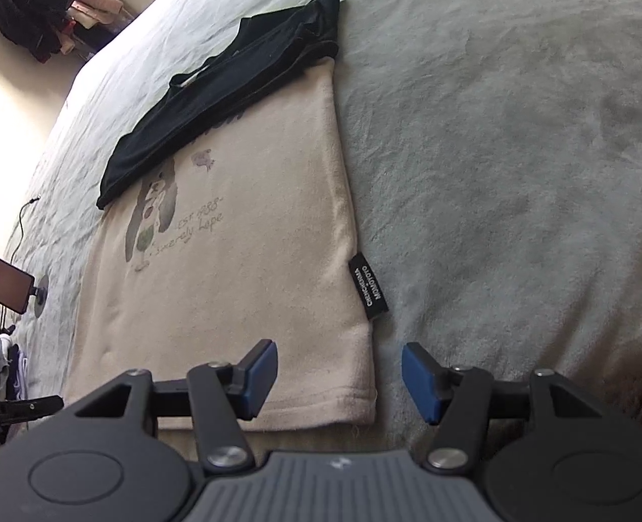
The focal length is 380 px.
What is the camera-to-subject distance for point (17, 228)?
102.5cm

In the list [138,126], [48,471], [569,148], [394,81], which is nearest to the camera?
[48,471]

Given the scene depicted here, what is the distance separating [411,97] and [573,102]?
111 millimetres

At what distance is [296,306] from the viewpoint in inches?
8.84

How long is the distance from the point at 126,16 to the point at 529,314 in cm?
300.9

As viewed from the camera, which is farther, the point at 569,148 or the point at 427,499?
the point at 569,148

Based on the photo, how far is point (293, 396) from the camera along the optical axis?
200 millimetres

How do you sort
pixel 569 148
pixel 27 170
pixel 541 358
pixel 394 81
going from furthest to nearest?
pixel 27 170 > pixel 394 81 > pixel 569 148 > pixel 541 358

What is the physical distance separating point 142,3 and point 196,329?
2.881 m

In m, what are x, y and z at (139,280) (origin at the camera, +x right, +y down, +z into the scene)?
(-0.181, 0.019, 0.345)

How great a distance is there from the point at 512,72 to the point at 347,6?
226 millimetres

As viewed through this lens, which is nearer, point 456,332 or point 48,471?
point 48,471

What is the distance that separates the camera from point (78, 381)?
1.178 ft

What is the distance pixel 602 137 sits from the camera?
15.3 centimetres

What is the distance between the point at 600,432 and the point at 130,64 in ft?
3.783

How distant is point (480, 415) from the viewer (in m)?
0.067

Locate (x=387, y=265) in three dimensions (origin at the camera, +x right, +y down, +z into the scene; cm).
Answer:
(3.6, 0.2, 20.3)

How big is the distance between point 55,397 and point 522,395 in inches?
17.35

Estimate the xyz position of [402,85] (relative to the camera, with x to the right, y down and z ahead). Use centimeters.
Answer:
(5.8, -12.7, 24.6)

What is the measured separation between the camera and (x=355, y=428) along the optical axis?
18.0cm

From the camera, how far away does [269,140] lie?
29.9 cm

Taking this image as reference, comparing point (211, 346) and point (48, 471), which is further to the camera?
point (211, 346)

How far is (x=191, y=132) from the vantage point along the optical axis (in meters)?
0.379
